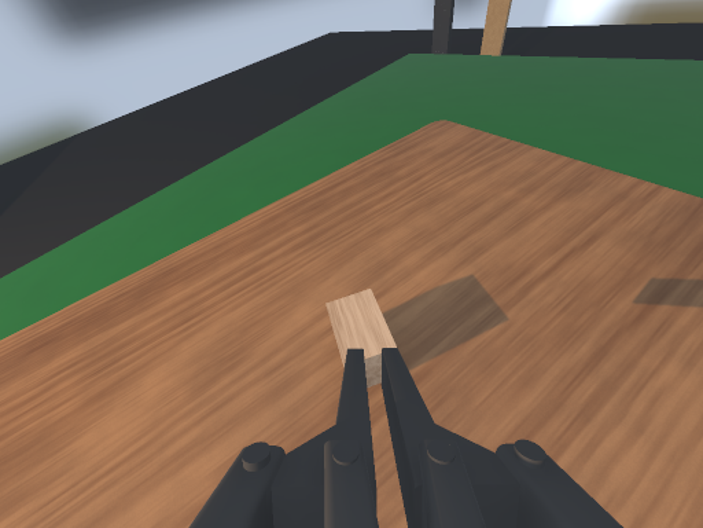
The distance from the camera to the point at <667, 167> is 28 cm.
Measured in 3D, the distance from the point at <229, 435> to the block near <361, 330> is 11 cm.
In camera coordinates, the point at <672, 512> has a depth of 13 cm.
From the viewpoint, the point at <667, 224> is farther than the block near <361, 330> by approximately 7 cm.
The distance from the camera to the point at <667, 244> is 22 cm.
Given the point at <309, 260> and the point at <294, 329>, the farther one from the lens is the point at <309, 260>.
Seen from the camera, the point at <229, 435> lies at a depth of 18 cm.
